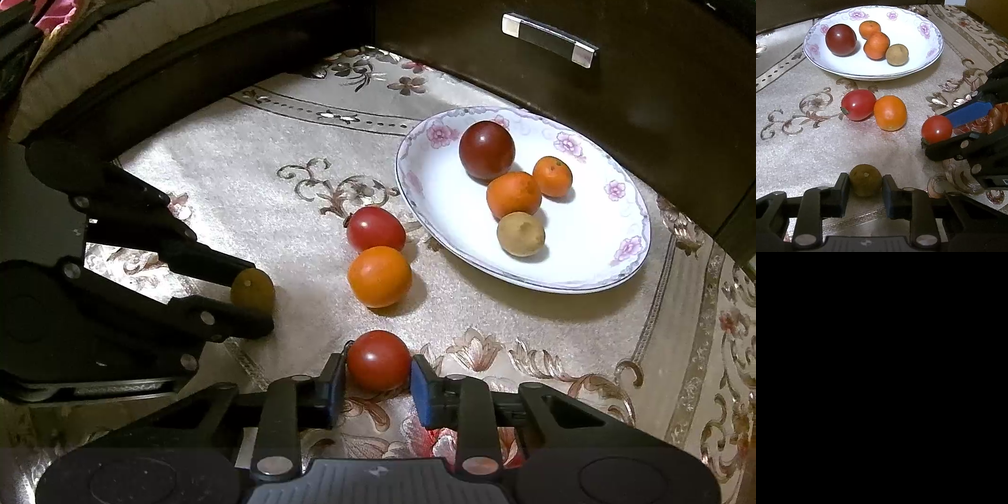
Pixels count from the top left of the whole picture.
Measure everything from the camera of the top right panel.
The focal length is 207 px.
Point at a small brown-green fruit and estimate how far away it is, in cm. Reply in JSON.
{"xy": [865, 180], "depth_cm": 14.7}
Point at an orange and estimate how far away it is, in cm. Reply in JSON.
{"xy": [889, 112], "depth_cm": 18.1}
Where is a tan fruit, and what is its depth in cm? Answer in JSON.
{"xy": [896, 54], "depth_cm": 22.7}
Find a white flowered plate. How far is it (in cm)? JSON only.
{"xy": [908, 22], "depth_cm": 28.2}
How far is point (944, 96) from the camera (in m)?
0.222
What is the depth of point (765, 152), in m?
0.186
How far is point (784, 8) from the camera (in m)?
0.292
